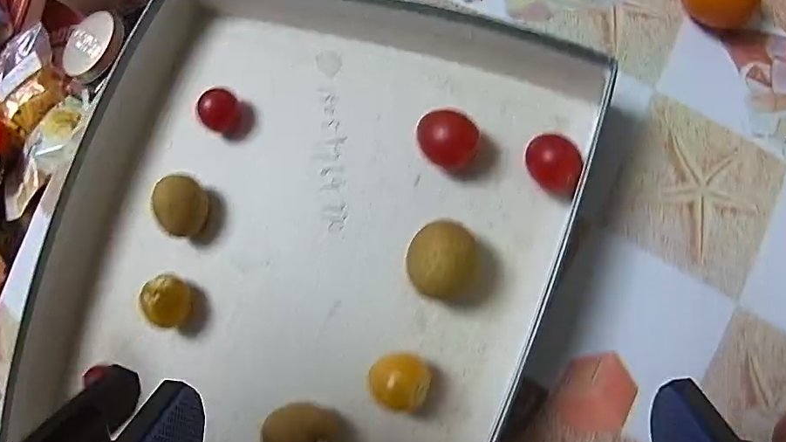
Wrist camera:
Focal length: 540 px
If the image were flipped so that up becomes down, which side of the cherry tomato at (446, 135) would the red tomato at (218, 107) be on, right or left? left
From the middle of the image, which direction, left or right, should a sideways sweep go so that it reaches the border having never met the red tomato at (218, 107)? right
